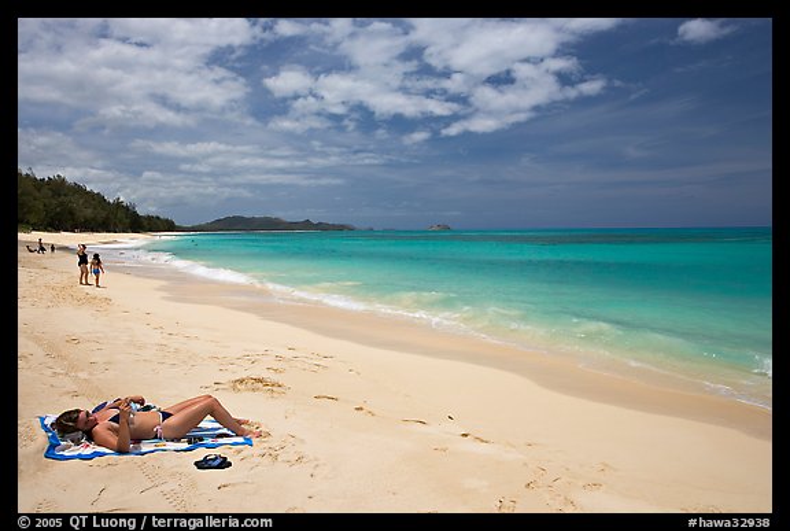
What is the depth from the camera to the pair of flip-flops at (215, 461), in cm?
419.5
